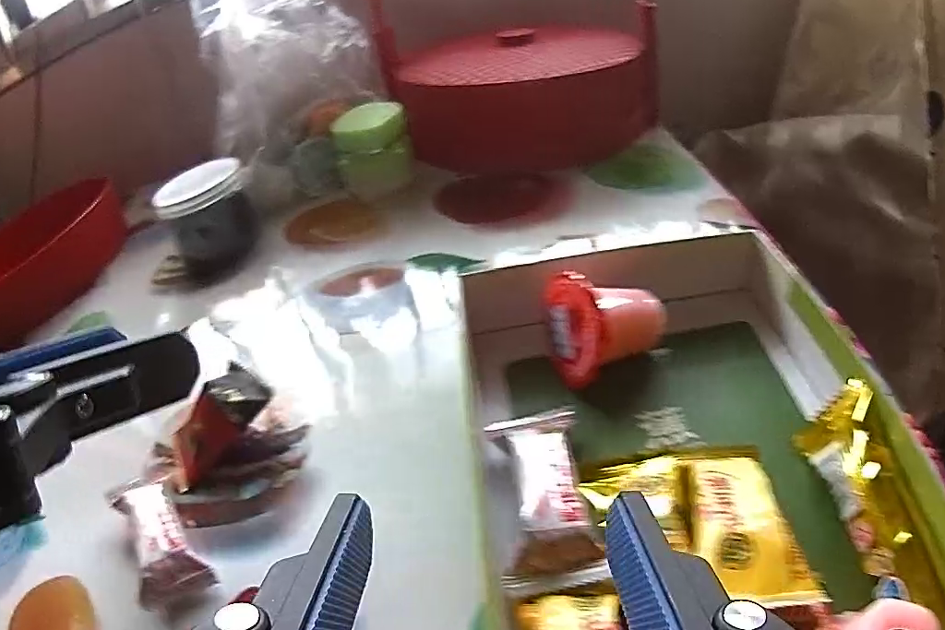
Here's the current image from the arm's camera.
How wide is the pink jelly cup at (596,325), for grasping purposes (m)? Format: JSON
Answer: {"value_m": 0.045}
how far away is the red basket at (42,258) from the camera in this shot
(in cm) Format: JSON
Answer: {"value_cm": 35.6}
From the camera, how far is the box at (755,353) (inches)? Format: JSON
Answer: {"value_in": 9.3}
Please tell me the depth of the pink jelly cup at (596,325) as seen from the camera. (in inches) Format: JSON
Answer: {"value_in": 8.3}
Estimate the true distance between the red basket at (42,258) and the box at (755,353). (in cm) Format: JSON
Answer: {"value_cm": 50.5}
